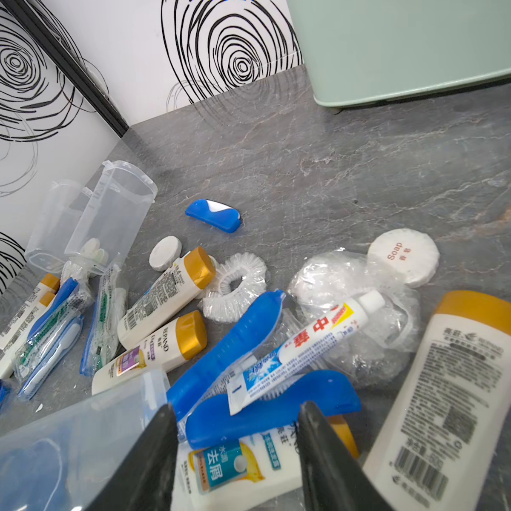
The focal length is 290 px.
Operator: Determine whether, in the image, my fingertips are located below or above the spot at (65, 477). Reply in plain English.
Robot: In the image, the fingertips are above the spot at (65, 477).
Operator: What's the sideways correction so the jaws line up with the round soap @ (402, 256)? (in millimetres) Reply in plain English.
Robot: I'd say 116 millimetres to the right.
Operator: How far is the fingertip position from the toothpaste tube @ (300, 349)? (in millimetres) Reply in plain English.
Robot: The gap is 54 millimetres.
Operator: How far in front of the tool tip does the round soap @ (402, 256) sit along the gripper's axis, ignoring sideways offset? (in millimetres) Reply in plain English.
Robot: 118 millimetres ahead.
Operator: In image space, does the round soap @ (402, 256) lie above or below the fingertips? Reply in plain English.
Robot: The round soap @ (402, 256) appears above the fingertips in the 2D image.
